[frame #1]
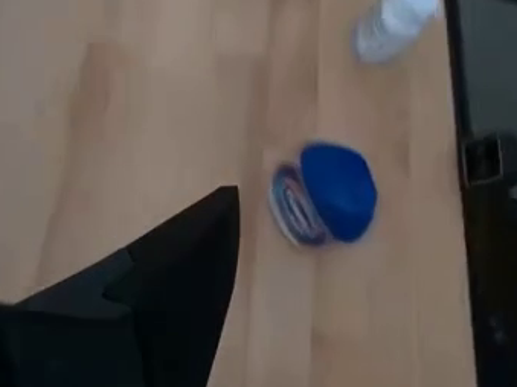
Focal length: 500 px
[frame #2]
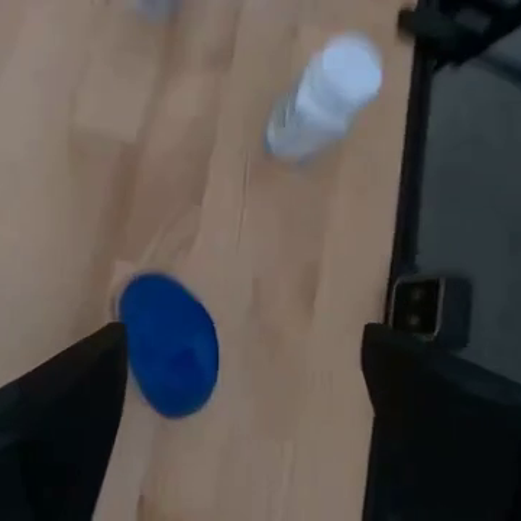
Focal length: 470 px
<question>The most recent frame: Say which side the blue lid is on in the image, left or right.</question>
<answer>left</answer>
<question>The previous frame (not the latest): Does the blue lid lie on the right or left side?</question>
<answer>right</answer>
